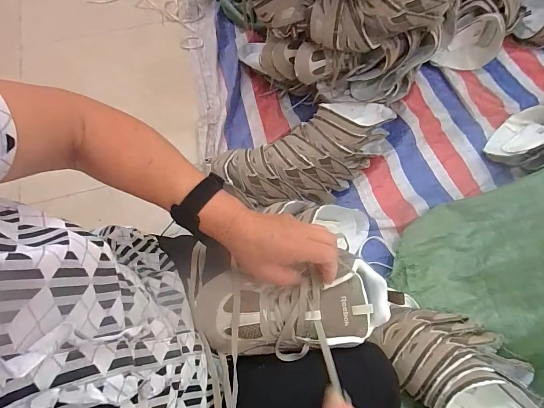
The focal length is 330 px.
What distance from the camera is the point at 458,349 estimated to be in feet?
2.06

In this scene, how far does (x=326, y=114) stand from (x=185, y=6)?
76.6cm

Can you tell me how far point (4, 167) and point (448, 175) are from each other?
984mm

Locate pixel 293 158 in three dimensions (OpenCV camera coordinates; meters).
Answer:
(0.052, -0.107, 0.787)

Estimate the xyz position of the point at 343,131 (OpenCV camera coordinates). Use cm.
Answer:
(17.6, -17.7, 80.7)

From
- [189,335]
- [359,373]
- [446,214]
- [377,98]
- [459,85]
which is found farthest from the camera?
[459,85]

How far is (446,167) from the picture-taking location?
3.100 feet

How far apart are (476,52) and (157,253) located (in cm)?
120.2

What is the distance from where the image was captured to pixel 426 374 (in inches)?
25.15

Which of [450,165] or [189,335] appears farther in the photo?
[450,165]

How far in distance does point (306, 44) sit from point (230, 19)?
45.6cm

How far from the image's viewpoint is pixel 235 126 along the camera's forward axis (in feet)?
3.38

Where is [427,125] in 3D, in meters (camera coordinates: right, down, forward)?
(0.481, -0.243, 1.006)

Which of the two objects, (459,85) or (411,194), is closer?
(411,194)

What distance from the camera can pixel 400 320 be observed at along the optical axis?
2.247 feet

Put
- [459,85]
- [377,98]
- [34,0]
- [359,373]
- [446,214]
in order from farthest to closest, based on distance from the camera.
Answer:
[34,0] → [459,85] → [377,98] → [446,214] → [359,373]

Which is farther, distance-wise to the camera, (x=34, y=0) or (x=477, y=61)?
(x=34, y=0)

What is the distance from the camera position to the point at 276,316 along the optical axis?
0.40 metres

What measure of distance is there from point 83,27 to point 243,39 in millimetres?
625

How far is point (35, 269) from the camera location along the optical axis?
0.697ft

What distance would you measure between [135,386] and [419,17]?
2.750ft

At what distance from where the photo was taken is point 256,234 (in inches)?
14.46

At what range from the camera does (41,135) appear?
30.8 centimetres
